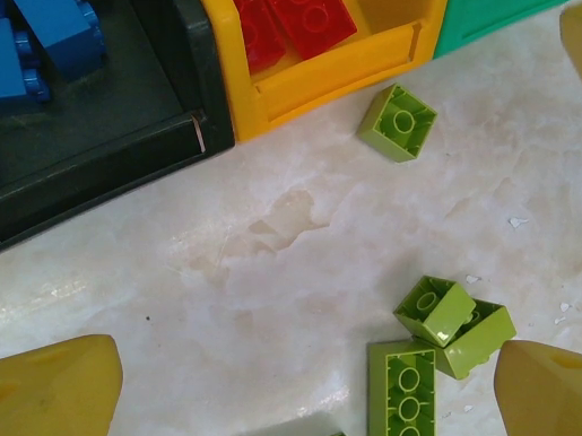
Input: Seen in this image, does the gripper lie left or right of the black bin seen at (97,150)?
Output: Right
Input: Looking at the picture, would you say the black bin seen at (97,150) is left or right of the orange-yellow bin seen at (324,64)?
Output: Left
Input: In the frame, which way do you look from the orange-yellow bin seen at (324,64) to find the black bin seen at (97,150): down or up?
Output: Down
